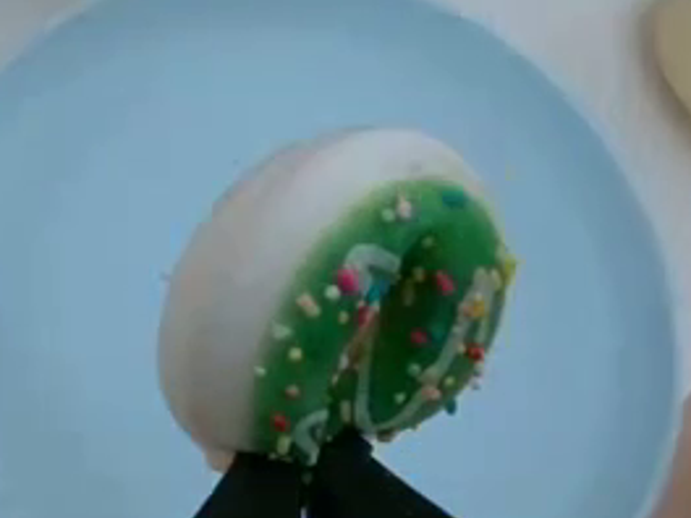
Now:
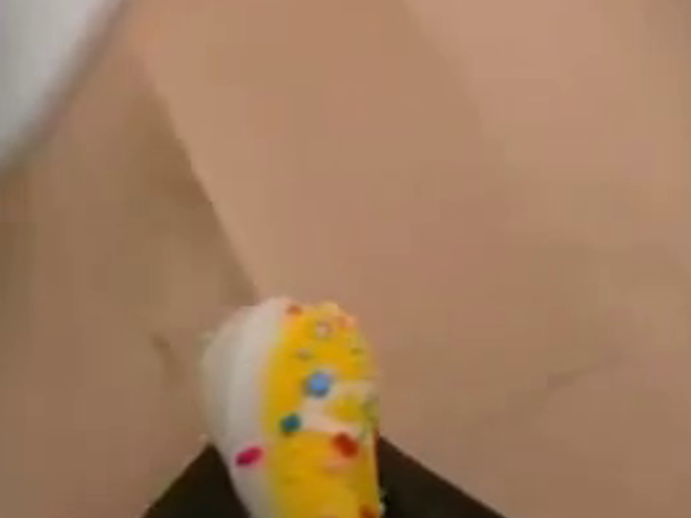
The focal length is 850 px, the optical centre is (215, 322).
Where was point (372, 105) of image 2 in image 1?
out of view
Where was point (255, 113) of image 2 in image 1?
out of view
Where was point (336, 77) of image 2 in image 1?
out of view
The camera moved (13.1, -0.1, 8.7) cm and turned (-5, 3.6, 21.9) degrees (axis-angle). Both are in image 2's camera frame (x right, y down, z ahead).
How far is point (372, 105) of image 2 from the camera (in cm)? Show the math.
Same point in image 1: out of view, so can't triangulate
Depth by eye ≈ 14.2 cm
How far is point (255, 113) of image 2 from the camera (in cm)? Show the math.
Same point in image 1: out of view, so can't triangulate
Depth by eye ≈ 14.0 cm
